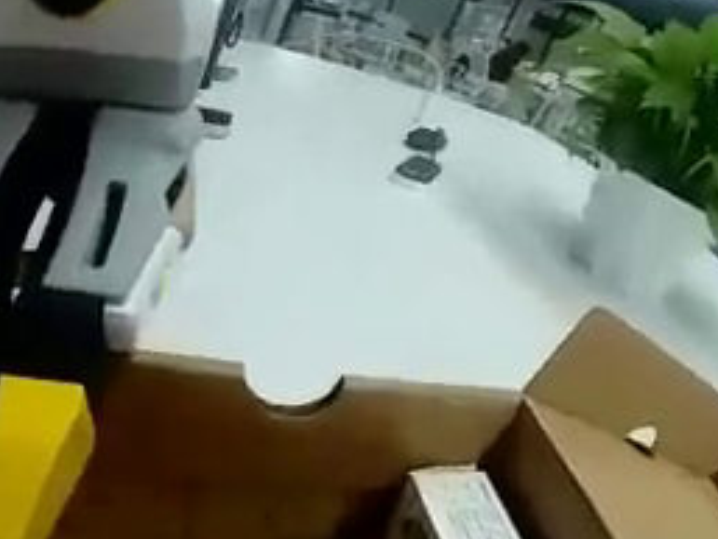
Q1. how far away is the spot at pixel (582, 515) from the camera in this shot
[cm] No need to be exact. Reply in plain English.
A1. 14 centimeters.

Q2. Can you tell me which is farther away, the spot at pixel (196, 244) or the spot at pixel (60, 32)? Reply in plain English.
A2. The spot at pixel (196, 244) lies farther out.

Q3. How far does the camera sit from the spot at pixel (314, 518)? [cm] No need to be exact. Reply in plain English.
A3. I'd say 18 centimeters.

Q4. Find the depth of the spot at pixel (697, 48). [cm] No need to be exact. Reply in plain English.
A4. 51 centimeters or so.

Q5. Does the gap between the lens and the spot at pixel (177, 54) exceed 7 centimeters?
A5. yes

Q6. Compute the depth of the spot at pixel (266, 448) in camera coordinates. [cm] No need to be exact. Reply in plain English.
A6. It's roughly 17 centimeters from the lens.

